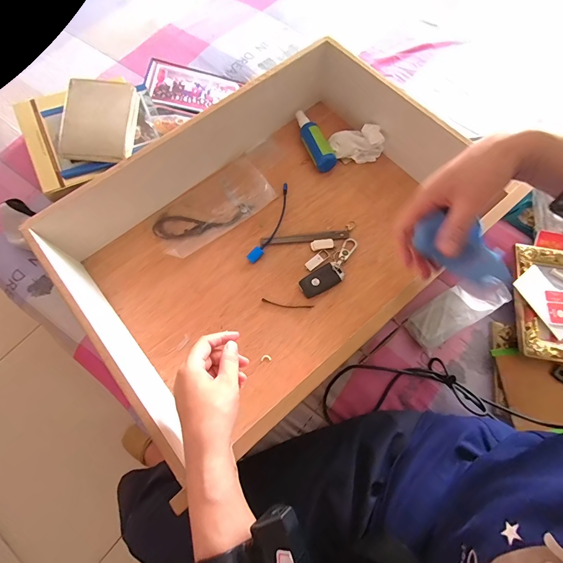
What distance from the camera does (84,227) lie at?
55.1 centimetres

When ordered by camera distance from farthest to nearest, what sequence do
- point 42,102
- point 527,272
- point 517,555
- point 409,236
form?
point 42,102
point 527,272
point 409,236
point 517,555

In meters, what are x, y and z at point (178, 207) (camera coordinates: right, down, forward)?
(-0.182, -0.130, 0.581)

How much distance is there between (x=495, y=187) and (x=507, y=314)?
31.7cm

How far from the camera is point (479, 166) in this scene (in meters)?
0.291

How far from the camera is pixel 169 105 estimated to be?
1.919ft

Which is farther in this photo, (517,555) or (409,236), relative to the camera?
(409,236)

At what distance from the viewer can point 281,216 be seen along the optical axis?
56.9 cm

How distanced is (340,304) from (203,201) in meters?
0.299

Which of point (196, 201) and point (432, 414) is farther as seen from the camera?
point (196, 201)

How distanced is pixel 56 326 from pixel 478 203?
0.593 metres

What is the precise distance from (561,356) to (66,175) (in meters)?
0.809

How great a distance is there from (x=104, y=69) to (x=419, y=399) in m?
0.875

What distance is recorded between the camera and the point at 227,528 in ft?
0.849

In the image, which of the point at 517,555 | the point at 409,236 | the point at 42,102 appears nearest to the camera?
the point at 517,555

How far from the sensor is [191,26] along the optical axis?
74.7 centimetres

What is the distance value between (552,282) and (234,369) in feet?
1.704

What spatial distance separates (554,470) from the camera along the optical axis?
0.217 metres

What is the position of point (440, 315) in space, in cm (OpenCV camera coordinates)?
(25.2, 5.3, 52.2)

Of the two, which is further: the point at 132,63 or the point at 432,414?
the point at 132,63

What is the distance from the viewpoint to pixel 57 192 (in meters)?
0.533

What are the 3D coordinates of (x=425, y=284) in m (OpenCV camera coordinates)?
(0.159, 0.003, 0.363)

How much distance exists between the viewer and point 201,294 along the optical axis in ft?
1.773
